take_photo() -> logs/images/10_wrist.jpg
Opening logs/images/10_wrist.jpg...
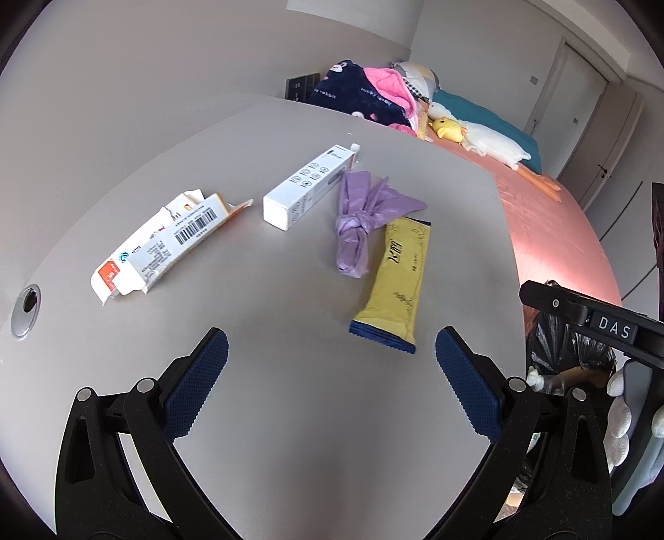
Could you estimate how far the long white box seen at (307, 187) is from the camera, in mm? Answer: About 228 millimeters
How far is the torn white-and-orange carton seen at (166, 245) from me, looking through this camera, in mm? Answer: About 149 millimeters
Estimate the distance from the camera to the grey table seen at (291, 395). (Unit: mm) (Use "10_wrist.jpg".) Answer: About 142 millimeters
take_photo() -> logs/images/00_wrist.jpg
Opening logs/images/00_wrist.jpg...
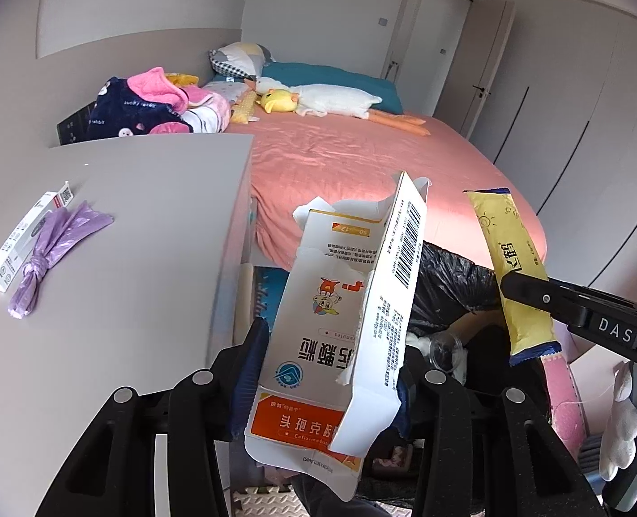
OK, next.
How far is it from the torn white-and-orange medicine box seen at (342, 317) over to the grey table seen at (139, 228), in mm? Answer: About 248 millimeters
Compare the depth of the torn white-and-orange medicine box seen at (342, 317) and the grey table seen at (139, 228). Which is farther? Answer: The grey table
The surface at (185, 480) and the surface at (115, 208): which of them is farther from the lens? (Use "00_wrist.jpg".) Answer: The surface at (115, 208)
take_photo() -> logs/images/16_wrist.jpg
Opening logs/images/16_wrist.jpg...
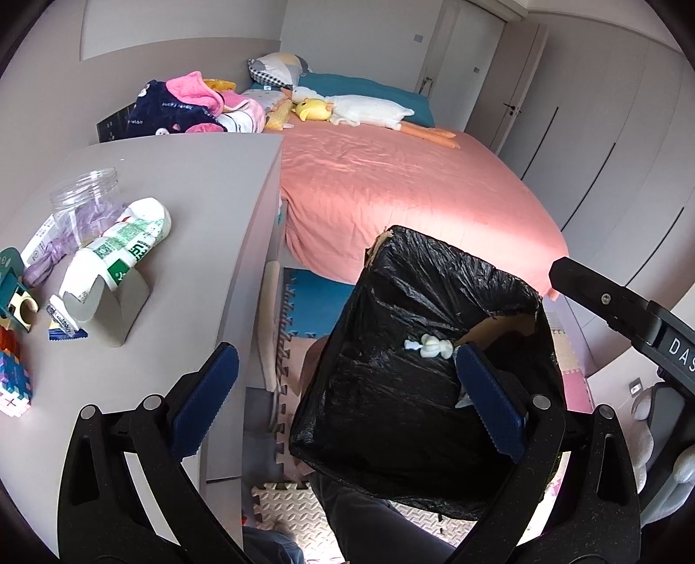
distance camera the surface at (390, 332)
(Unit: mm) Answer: About 500 millimeters
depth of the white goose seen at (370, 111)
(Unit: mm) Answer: About 1390 millimeters
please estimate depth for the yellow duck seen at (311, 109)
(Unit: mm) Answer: About 1272 millimeters
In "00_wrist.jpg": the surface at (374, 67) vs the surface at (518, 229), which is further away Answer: The surface at (374, 67)
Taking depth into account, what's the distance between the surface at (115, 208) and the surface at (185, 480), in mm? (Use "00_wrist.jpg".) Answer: About 322 millimeters
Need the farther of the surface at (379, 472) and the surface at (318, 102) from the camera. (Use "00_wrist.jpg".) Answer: The surface at (318, 102)
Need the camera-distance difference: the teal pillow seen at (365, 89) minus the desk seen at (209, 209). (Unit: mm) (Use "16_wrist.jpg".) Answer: About 1262 millimeters
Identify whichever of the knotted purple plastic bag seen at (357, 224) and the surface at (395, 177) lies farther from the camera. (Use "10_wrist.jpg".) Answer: The surface at (395, 177)
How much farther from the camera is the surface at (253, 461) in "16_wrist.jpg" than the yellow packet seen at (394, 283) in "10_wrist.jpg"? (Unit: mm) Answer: 472 millimeters
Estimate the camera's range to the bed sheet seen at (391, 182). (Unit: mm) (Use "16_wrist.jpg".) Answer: About 988 millimeters
